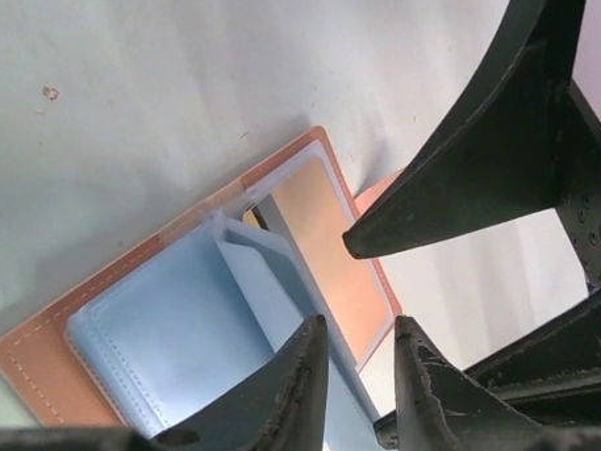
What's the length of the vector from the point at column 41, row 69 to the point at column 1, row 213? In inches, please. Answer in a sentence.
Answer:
Taking depth into account, the point at column 41, row 69 and the point at column 1, row 213 are 1.7 in apart.
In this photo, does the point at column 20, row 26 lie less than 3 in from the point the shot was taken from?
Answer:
Nope
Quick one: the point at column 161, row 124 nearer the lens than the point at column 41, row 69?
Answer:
Nope
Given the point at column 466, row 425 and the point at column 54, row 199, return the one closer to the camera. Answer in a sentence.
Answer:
From the camera's viewpoint, the closer of the point at column 466, row 425 and the point at column 54, row 199 is the point at column 466, row 425.
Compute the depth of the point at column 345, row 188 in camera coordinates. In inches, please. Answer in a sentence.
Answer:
In camera coordinates, the point at column 345, row 188 has a depth of 10.2 in.
